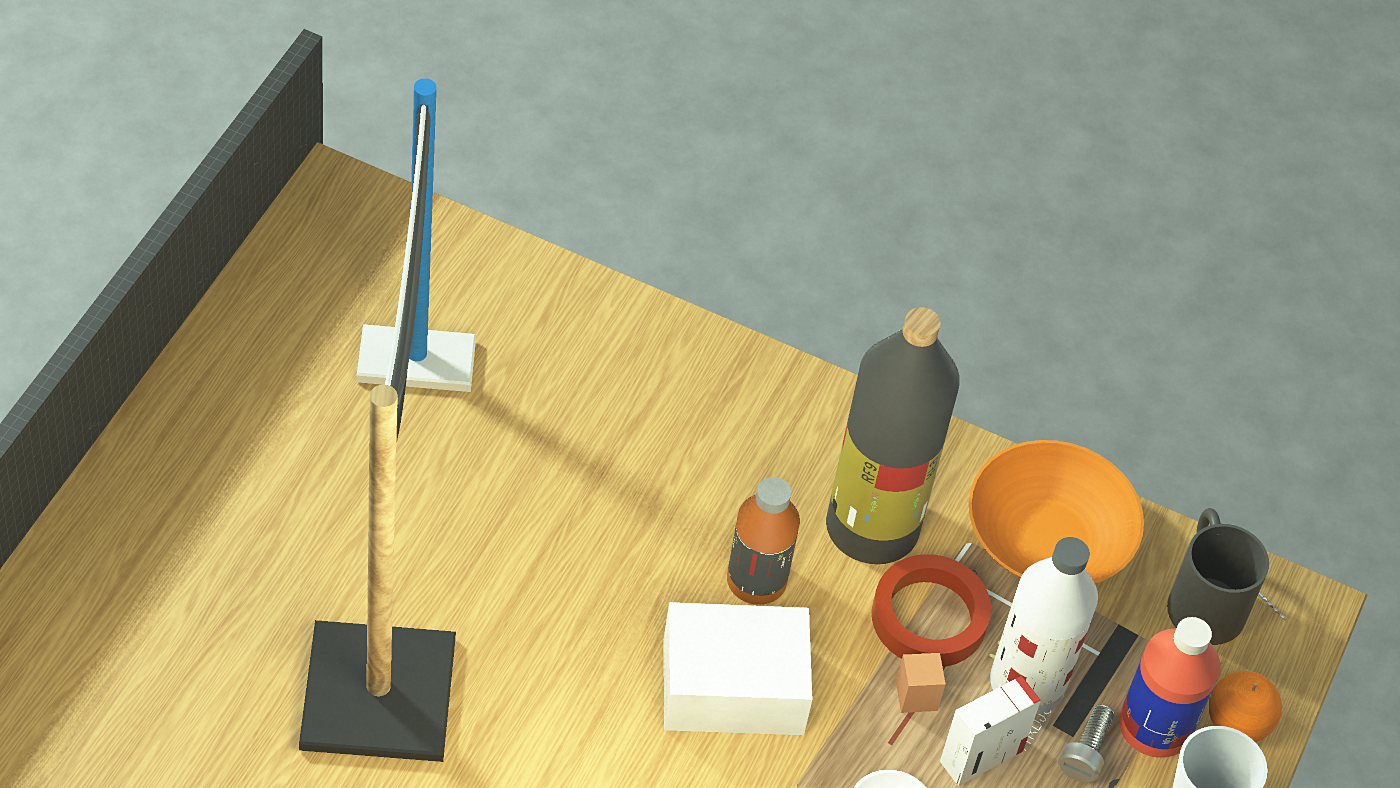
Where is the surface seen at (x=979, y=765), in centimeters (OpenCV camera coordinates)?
(24.4, 32.4, 275.1)

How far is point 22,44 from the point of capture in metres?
4.22

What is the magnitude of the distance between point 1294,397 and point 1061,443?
120.9cm

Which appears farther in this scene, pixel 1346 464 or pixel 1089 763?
pixel 1346 464

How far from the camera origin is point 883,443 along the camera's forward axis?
9.000ft

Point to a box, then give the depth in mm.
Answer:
[990, 730], 2701 mm

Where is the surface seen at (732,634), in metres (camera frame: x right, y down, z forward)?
(0.028, 0.210, 2.759)

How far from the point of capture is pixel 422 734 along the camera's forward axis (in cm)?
272.8

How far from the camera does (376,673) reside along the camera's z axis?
8.908ft

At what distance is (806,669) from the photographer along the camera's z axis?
2745 millimetres

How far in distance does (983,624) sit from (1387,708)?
1138 mm

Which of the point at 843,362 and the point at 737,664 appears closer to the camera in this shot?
the point at 737,664

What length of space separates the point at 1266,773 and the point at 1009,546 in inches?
13.96

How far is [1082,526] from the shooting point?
2.93 m

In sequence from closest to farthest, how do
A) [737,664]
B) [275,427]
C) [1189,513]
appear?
[737,664] < [275,427] < [1189,513]

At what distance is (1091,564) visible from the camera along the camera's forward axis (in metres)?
2.90

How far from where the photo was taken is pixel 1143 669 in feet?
8.95

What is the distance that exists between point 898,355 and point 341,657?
55.7 centimetres
